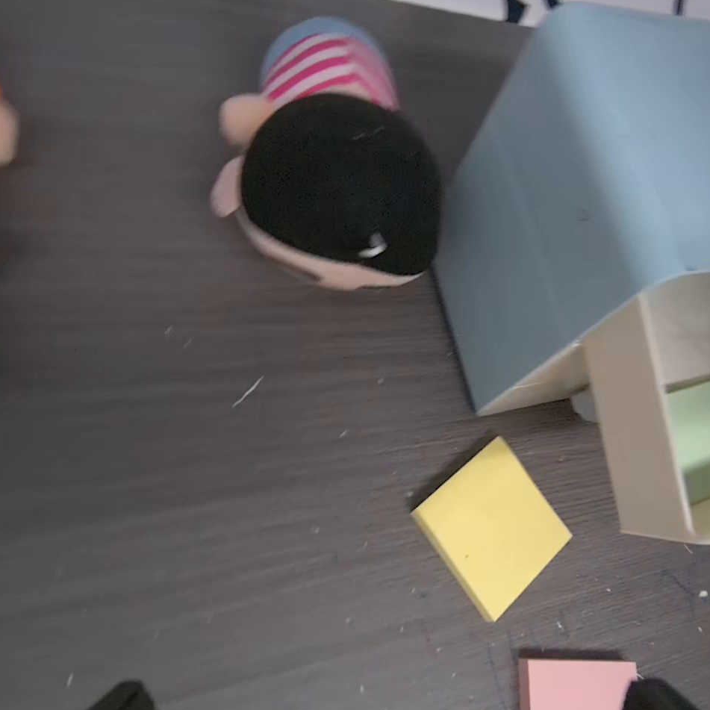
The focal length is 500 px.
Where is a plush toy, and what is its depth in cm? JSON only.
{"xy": [330, 190], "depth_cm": 24.7}
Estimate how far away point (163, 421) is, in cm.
28.0
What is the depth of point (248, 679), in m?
0.256
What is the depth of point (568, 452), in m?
0.356
